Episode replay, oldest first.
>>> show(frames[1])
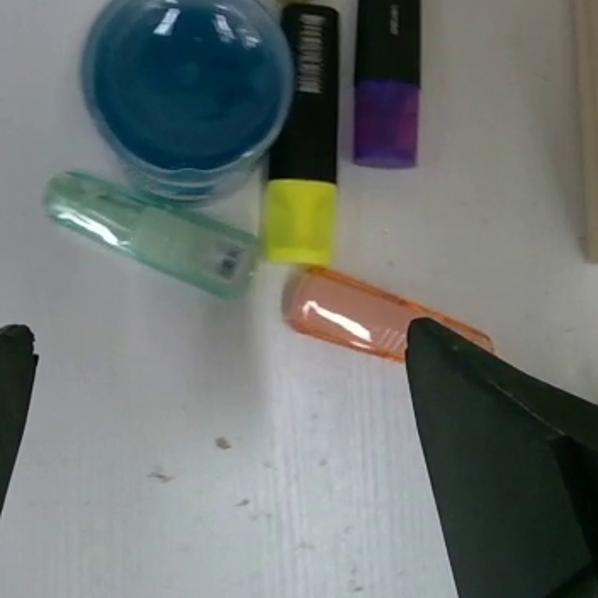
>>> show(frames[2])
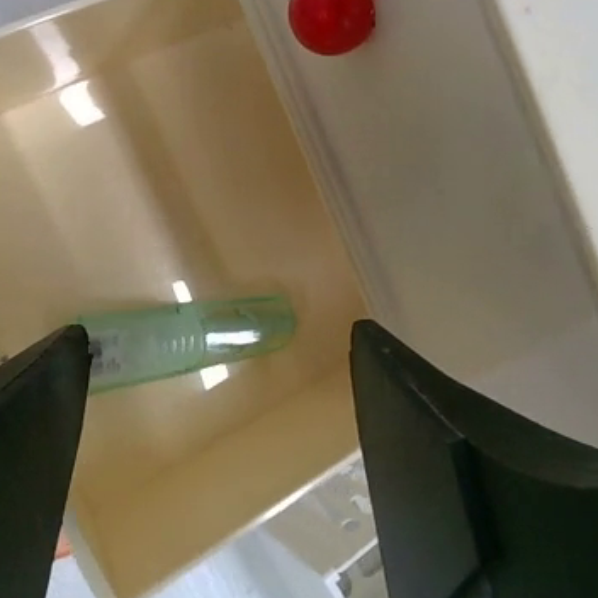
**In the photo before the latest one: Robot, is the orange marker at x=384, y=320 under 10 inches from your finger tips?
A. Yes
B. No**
A

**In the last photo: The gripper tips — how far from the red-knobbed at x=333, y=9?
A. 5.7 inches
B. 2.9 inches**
B

